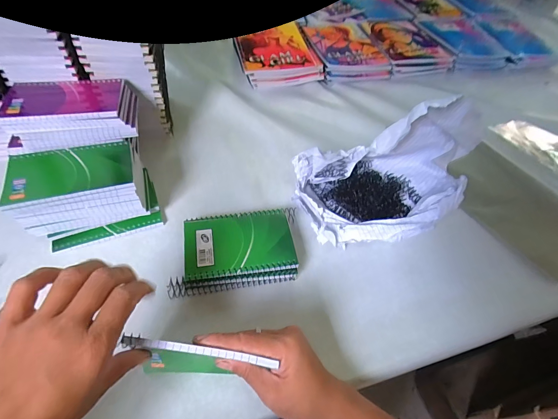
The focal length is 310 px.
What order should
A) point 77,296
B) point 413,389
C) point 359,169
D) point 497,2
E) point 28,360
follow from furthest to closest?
1. point 497,2
2. point 413,389
3. point 359,169
4. point 77,296
5. point 28,360

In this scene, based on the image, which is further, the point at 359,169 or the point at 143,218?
the point at 359,169

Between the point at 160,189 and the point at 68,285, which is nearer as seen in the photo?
the point at 68,285

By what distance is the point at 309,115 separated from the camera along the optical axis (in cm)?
61.0

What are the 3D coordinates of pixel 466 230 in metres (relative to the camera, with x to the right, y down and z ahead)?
(0.268, 0.030, 0.441)

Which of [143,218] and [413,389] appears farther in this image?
[413,389]

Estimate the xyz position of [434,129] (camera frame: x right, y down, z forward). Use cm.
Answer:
(21.9, -11.2, 43.6)

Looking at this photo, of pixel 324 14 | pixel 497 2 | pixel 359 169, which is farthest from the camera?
pixel 497 2

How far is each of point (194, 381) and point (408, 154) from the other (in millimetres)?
417

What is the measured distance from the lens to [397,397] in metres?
1.012

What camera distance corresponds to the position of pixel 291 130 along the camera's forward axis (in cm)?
57.5

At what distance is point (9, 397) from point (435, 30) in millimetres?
1016

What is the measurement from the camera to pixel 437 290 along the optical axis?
39.7 centimetres

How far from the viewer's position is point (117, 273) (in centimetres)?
23.4

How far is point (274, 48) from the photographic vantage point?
0.664 meters

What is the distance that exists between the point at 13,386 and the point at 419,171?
20.14 inches

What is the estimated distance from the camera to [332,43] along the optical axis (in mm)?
712

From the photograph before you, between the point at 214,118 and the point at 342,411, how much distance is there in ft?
1.619

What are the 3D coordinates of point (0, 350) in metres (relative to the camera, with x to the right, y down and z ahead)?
(-0.167, 0.084, 0.186)

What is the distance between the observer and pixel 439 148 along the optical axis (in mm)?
465

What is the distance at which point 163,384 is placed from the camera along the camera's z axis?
30.3 cm

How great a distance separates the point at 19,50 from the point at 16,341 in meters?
0.367

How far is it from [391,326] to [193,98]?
0.517 metres
